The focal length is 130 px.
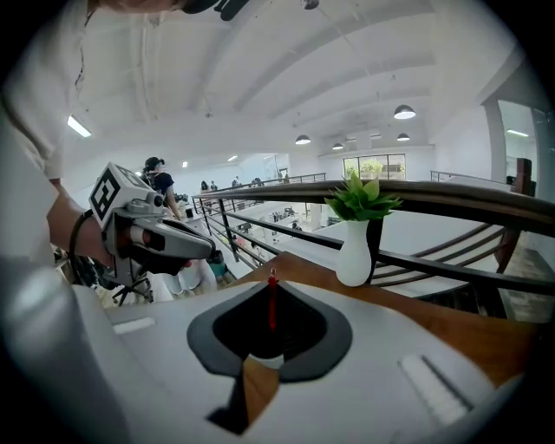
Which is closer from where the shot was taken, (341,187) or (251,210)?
(341,187)

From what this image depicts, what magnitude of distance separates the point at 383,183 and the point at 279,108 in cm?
566.1

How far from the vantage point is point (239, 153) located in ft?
16.64

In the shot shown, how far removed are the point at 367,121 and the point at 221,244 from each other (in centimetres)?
765.3

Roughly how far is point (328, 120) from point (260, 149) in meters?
3.42

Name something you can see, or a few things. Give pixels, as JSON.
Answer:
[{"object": "star stick", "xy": [271, 303]}]

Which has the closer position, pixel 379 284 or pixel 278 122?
pixel 379 284

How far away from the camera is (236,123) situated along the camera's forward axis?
4.45m

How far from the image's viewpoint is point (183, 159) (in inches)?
163.48

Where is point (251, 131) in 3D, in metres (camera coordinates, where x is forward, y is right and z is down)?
(4.880, -0.915, -3.645)

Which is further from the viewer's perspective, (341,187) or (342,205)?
(341,187)

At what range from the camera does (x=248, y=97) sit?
129.22 inches

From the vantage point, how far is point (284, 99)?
140.96 inches

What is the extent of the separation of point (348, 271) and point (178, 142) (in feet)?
19.04

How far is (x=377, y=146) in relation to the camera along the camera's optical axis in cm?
494.9

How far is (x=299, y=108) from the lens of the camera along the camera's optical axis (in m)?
4.16

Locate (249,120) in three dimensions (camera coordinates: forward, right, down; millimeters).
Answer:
(4604, -1001, -4029)

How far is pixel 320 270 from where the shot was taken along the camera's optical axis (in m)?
0.45
